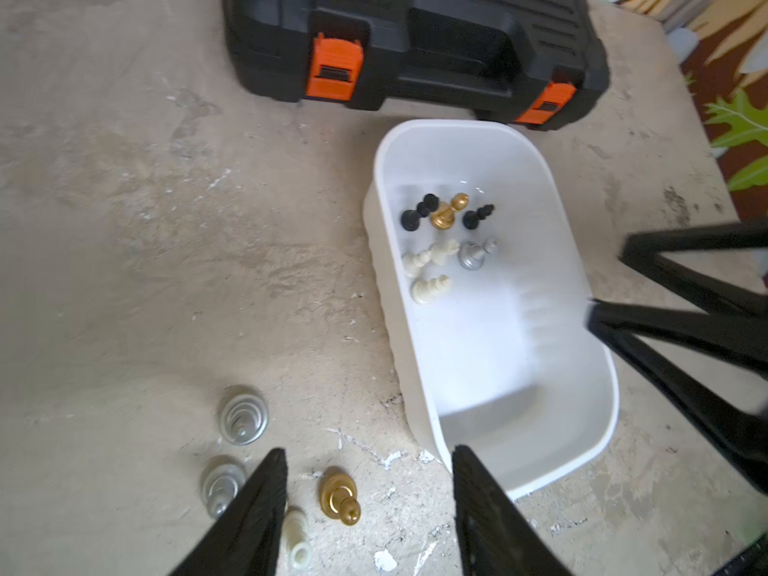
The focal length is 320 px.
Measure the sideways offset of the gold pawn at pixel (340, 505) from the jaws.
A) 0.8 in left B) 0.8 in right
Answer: A) 0.8 in left
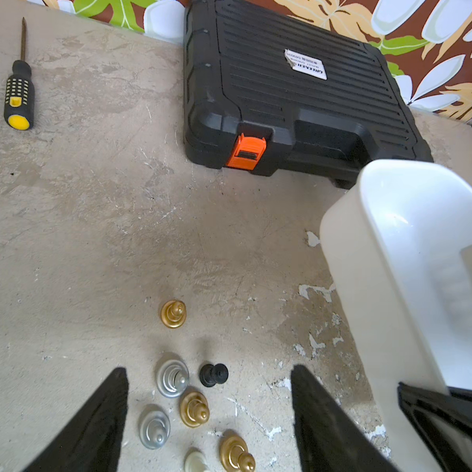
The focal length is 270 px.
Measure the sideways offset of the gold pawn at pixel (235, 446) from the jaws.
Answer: 0.7 in right.
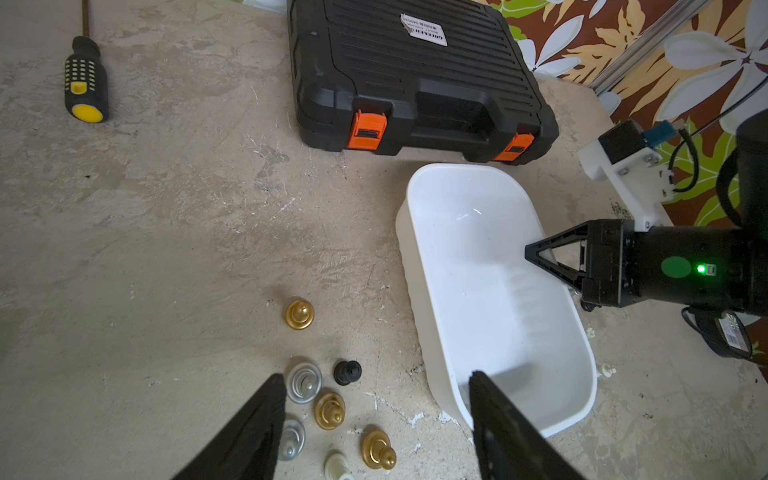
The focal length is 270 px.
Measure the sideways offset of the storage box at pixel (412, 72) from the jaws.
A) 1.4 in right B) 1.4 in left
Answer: A) 1.4 in right
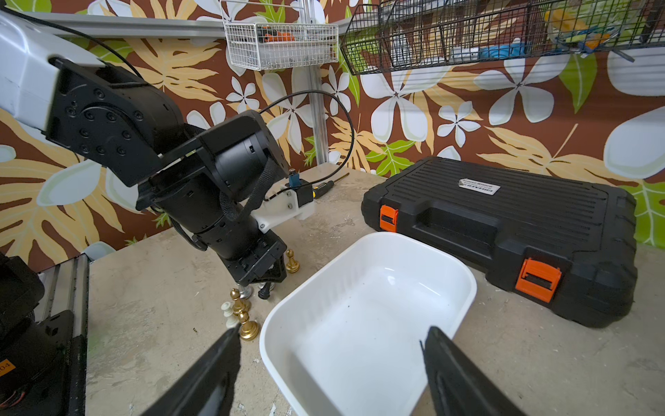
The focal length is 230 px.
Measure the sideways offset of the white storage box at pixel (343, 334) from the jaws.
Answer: 0.6 in right.
